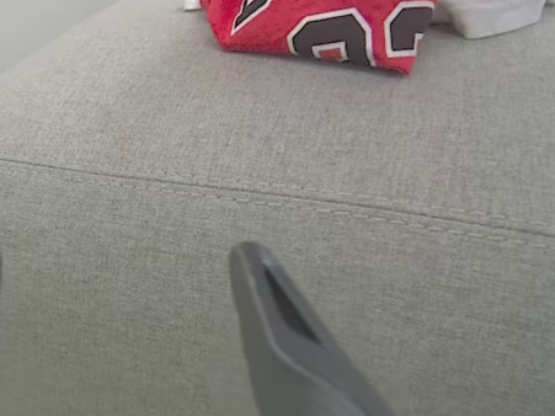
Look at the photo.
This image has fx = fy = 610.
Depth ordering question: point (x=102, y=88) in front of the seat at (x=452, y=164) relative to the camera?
No
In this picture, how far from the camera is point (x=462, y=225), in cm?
24.7 centimeters
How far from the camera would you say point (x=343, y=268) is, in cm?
24.8 centimeters
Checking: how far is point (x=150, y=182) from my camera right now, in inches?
10.5 inches
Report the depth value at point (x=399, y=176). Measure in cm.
25.8 centimeters
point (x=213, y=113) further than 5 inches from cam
Yes
